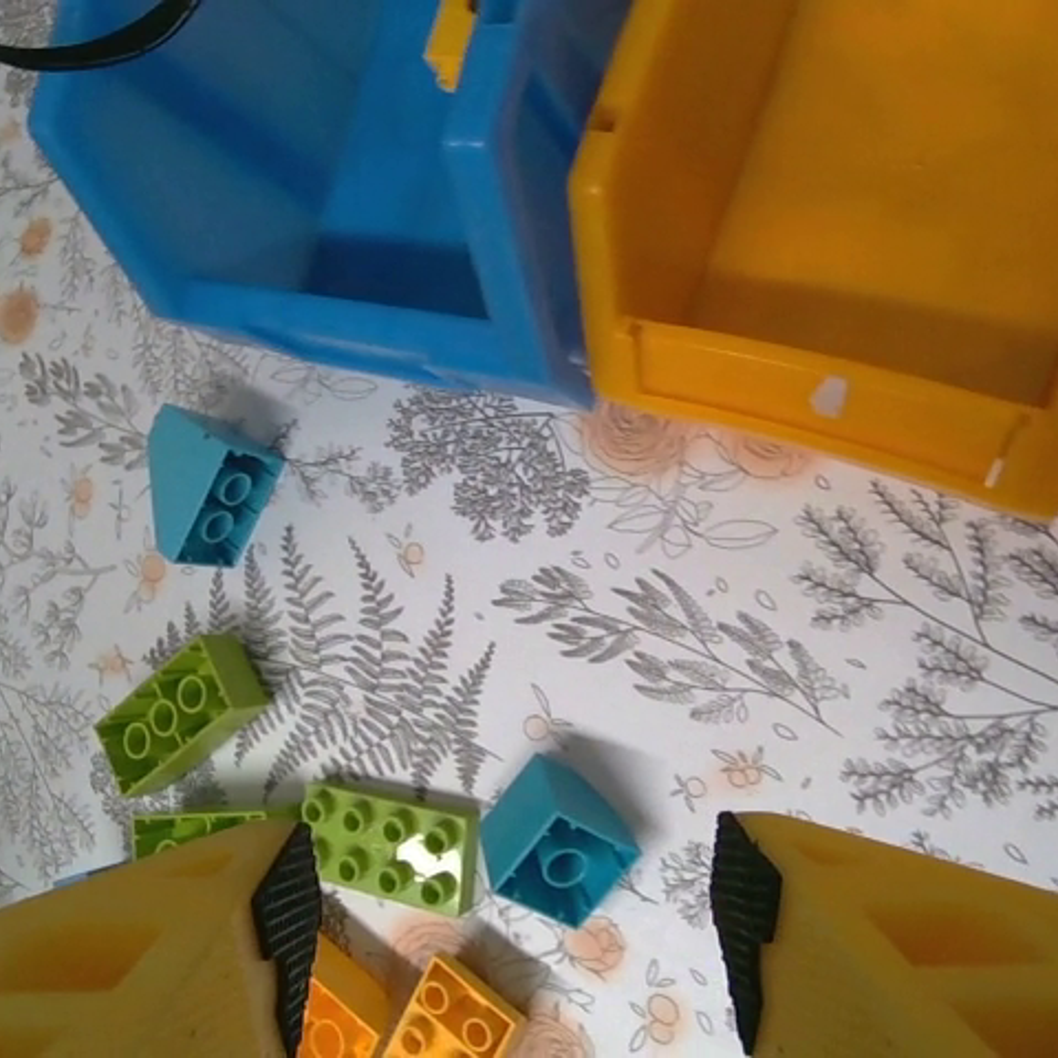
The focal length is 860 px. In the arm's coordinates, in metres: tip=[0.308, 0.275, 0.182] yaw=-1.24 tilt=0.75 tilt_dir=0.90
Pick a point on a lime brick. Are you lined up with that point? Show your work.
Lime brick: at (389, 849)
Spot straight below the gripper: (775, 743)
Error right in the image ≈ -0.123 m
Error up in the image ≈ -0.035 m
Image right, in the arm's axes = (cos(yaw), sin(yaw)) = (cos(-1.24), sin(-1.24)) = (0.325, -0.946)
Image up, in the arm's axes = (-sin(yaw), cos(yaw)) = (0.946, 0.325)
Move = error right · image right + error up · image up = -0.123 · (0.325, -0.946) + (-0.035) · (0.946, 0.325) = (-0.073, 0.105) m
Target = tip + move = (0.308, 0.275) + (-0.073, 0.105) = (0.235, 0.380) m
Distance to move = √((-0.073)² + 0.105²) = 0.128 m
Lined up (within 0.02 m)? 0.128 ≥ 0.02, so no
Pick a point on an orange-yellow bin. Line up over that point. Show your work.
Orange-yellow bin: at (807, 375)
Spot straight below the gripper: (775, 743)
Error right in the image ≈ 0.021 m
Error up in the image ≈ 0.089 m
Image right, in the arm's axes = (cos(yaw), sin(yaw)) = (cos(-1.24), sin(-1.24)) = (0.325, -0.946)
Image up, in the arm's axes = (-sin(yaw), cos(yaw)) = (0.946, 0.325)
Move = error right · image right + error up · image up = 0.021 · (0.325, -0.946) + 0.089 · (0.946, 0.325) = (0.091, 0.009) m
Target = tip + move = (0.308, 0.275) + (0.091, 0.009) = (0.399, 0.284) m
Distance to move = √(0.091² + 0.009²) = 0.091 m
Lined up before moving (within 0.02 m)? 0.091 ≥ 0.02, so no
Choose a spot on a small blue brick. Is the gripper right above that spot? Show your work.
Small blue brick: at (560, 838)
Spot straight below the gripper: (775, 743)
Error right in the image ≈ -0.057 m
Error up in the image ≈ -0.026 m
Image right, in the arm's axes = (cos(yaw), sin(yaw)) = (cos(-1.24), sin(-1.24)) = (0.325, -0.946)
Image up, in the arm's axes = (-sin(yaw), cos(yaw)) = (0.946, 0.325)
Move = error right · image right + error up · image up = -0.057 · (0.325, -0.946) + (-0.026) · (0.946, 0.325) = (-0.043, 0.045) m
Target = tip + move = (0.308, 0.275) + (-0.043, 0.045) = (0.265, 0.320) m
Distance to move = √((-0.043)² + 0.045²) = 0.062 m
Lined up (within 0.02 m)? 0.062 ≥ 0.02, so no
